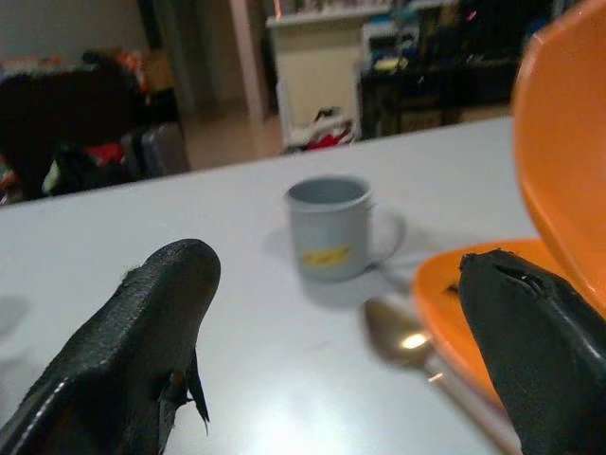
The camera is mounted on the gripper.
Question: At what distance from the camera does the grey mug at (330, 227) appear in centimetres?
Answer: 33.7cm

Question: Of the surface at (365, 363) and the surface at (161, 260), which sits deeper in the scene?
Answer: The surface at (365, 363)

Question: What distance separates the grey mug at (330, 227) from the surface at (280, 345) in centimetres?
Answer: 10.7cm

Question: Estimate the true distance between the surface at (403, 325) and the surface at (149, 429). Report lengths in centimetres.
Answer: 24.5cm

